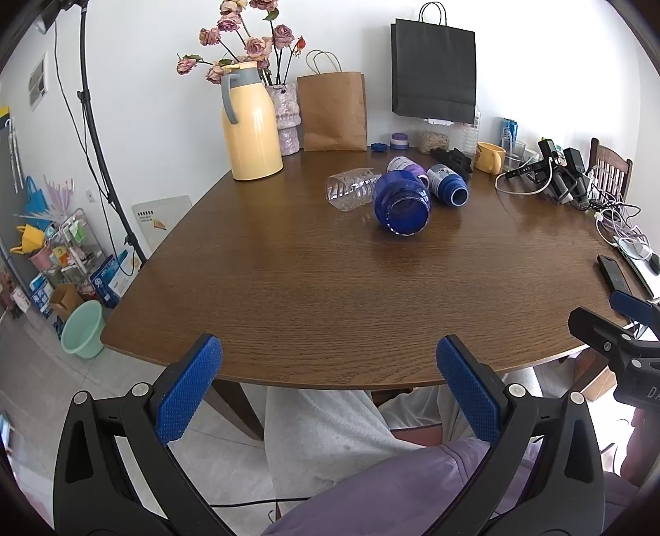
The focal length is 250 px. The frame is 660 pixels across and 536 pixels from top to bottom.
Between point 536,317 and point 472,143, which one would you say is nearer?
point 536,317

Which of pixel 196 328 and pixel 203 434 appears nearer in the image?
pixel 196 328

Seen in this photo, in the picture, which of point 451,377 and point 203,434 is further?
point 203,434

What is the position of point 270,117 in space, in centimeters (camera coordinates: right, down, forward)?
(-14.0, -35.5, 54.2)

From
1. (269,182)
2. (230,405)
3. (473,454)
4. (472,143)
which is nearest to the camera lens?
(473,454)

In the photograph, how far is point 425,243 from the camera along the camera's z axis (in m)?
0.36

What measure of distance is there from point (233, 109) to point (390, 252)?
45.2 centimetres

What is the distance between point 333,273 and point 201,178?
869mm

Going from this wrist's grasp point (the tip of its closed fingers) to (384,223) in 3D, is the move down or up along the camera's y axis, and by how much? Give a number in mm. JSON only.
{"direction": "up", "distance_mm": 89}

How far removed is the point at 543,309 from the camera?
0.24 meters

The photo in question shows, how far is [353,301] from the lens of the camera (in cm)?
28.2

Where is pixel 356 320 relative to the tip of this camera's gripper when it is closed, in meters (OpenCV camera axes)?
(0.030, 0.026, 0.131)

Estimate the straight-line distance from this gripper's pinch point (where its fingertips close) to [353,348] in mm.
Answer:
118

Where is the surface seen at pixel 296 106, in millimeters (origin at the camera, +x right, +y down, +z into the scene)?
(-95, -475, 667)

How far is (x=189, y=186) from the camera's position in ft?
3.08

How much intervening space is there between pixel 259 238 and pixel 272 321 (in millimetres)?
168

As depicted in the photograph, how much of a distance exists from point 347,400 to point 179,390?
1.095ft

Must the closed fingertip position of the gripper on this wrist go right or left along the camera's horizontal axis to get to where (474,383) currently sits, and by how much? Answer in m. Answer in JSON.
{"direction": "right", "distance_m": 0.051}

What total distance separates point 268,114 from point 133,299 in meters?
0.50

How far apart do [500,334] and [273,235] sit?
346 millimetres

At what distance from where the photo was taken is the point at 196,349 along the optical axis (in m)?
0.09

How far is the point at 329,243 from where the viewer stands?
0.37 meters

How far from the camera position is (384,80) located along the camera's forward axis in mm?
645

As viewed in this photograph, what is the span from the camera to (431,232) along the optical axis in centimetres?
37.6

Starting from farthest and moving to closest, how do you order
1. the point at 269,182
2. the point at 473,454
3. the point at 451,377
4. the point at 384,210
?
the point at 269,182
the point at 384,210
the point at 473,454
the point at 451,377

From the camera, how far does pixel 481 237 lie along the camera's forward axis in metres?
0.36

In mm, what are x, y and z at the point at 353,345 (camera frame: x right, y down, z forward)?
(25, 82, 238)
